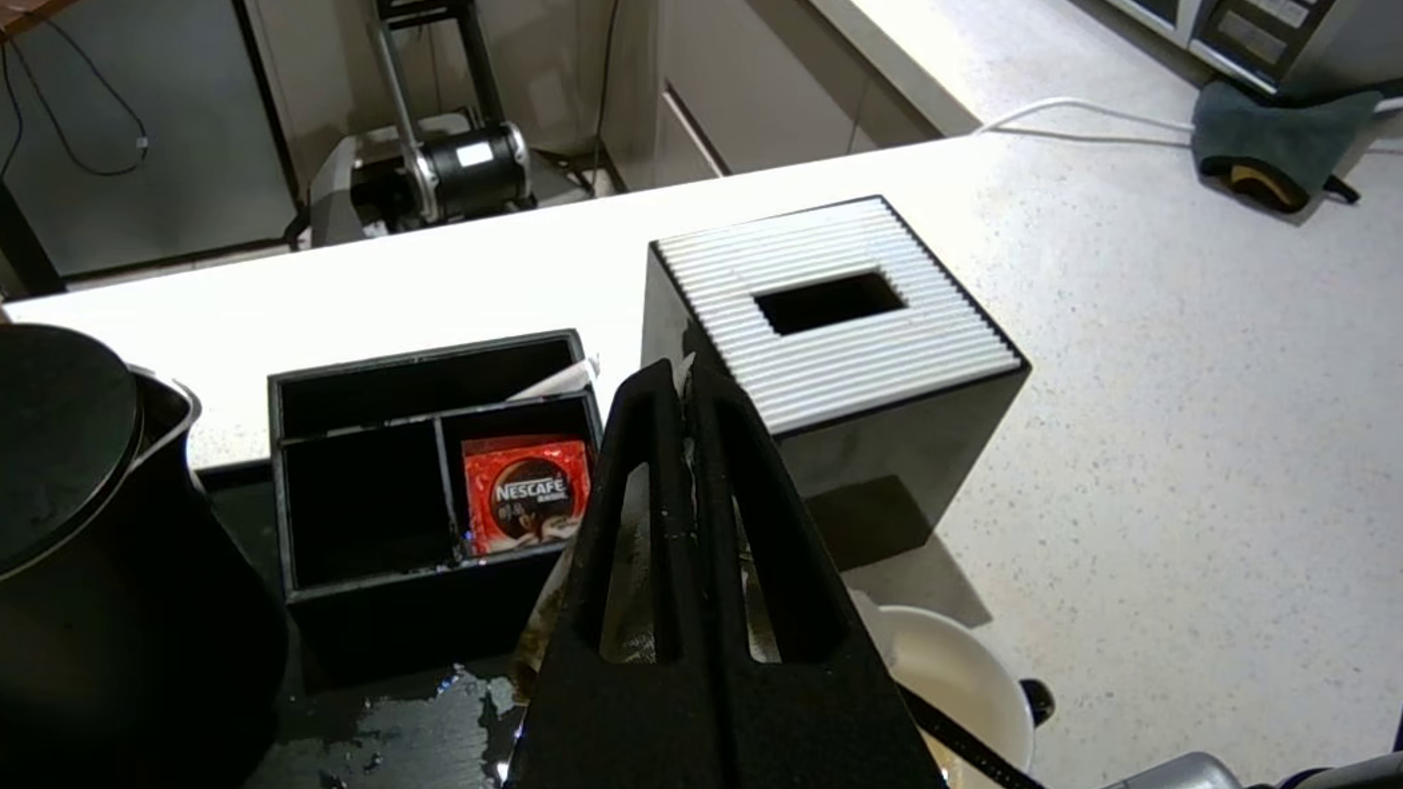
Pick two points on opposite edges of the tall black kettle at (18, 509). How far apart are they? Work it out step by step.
Real size ≈ 16.6 cm
Endpoints: (18, 325), (18, 741)
Size in pixels = 741 − 325 = 416 px
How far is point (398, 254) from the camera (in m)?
0.631
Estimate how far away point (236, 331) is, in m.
0.582
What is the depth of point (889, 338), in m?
0.390
